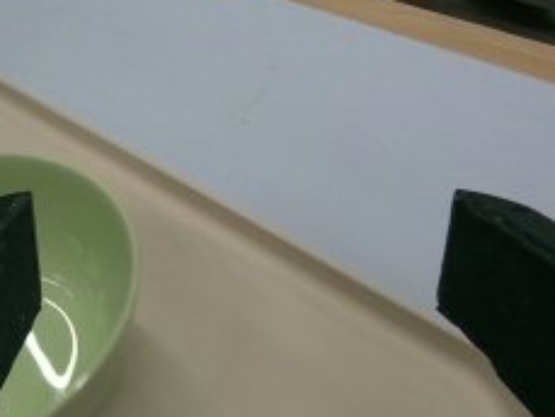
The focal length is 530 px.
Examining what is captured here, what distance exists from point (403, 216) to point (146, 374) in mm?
149

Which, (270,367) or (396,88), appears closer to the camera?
(270,367)

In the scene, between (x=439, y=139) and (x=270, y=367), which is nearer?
(x=270, y=367)

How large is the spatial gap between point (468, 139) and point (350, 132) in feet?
0.224

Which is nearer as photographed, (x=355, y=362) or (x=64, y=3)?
(x=355, y=362)

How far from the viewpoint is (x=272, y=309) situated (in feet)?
0.755

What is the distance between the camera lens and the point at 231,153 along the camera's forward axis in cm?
30.1

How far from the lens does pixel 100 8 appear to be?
416 millimetres

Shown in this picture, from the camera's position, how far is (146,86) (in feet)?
1.122

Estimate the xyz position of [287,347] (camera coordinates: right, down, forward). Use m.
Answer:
(0.003, 0.056, 0.219)

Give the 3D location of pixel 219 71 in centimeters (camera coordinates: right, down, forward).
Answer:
(-4.1, -9.5, 36.0)

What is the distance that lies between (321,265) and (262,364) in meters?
0.053

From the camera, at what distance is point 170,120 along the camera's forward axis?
0.318 meters

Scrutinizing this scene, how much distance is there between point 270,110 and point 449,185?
113mm

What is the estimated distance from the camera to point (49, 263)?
215 mm

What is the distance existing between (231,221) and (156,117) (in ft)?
0.339

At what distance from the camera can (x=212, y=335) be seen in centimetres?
21.8

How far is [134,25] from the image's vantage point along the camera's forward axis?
0.399 m

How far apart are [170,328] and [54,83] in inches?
8.19

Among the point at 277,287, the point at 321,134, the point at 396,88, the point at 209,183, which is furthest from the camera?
the point at 396,88

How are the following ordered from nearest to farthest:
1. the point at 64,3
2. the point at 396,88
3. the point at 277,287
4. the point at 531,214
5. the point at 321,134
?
1. the point at 531,214
2. the point at 277,287
3. the point at 321,134
4. the point at 396,88
5. the point at 64,3

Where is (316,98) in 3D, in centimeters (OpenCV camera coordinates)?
(2.4, -7.1, 34.5)

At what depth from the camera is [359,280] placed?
0.777 feet
